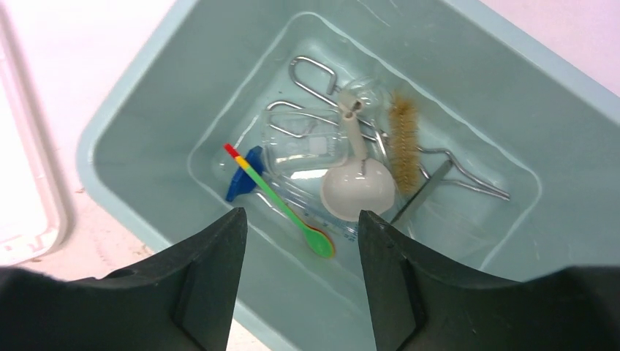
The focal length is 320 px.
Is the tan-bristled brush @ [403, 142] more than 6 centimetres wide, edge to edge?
no
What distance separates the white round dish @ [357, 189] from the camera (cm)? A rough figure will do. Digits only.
29
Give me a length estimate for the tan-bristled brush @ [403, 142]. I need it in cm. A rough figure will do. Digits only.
9
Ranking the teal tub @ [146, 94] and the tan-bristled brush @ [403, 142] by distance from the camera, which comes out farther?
tan-bristled brush
